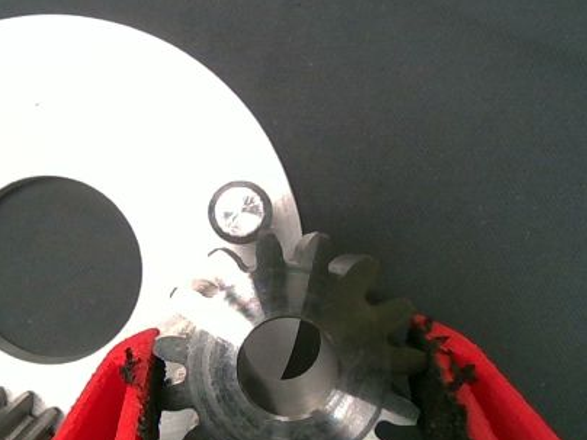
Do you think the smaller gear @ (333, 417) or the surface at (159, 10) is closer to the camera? The smaller gear @ (333, 417), by the look of it.
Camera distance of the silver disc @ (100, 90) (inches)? Looks like 5.8 in.
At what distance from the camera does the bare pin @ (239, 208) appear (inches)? Close to 4.9 in.
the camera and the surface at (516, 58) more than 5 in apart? Yes
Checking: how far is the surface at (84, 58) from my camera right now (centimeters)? I'd say 14.7 cm.
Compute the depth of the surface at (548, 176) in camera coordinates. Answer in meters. I'd say 0.170 m.
